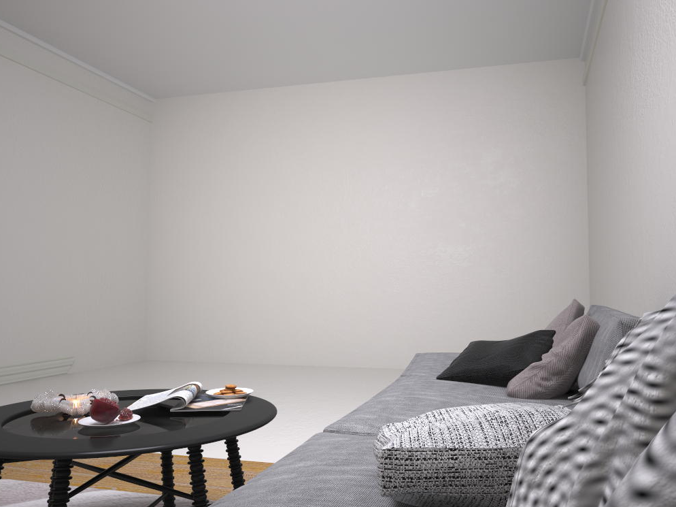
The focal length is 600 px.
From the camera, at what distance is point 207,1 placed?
502cm

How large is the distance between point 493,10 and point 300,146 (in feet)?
8.83

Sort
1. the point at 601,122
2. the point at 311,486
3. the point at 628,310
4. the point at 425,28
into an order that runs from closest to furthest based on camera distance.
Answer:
the point at 311,486, the point at 628,310, the point at 601,122, the point at 425,28

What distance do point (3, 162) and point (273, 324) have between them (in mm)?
3107

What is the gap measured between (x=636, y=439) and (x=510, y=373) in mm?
1887

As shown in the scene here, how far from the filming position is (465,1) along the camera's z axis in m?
4.93

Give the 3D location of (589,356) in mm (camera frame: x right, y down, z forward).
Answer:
(838, 345, 1974)

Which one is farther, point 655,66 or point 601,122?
point 601,122

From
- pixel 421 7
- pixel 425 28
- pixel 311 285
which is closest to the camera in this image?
pixel 421 7

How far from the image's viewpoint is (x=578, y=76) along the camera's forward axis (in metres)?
6.06

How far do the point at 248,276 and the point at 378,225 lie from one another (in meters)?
1.65

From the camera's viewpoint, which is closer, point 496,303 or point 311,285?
point 496,303

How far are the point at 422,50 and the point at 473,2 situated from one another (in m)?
1.04

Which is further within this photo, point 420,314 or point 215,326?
point 215,326

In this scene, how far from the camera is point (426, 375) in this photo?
2577mm

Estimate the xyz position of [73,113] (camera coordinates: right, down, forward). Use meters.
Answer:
(-2.72, -1.44, 6.32)

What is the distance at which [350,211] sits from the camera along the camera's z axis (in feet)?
22.1

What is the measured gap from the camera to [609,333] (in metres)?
1.61

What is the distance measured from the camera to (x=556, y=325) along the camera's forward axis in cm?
254

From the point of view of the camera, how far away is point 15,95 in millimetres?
5642

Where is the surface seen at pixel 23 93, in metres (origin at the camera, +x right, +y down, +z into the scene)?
(-2.91, -1.48, 5.72)

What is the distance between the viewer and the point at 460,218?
634 cm

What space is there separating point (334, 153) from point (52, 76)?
2928 millimetres
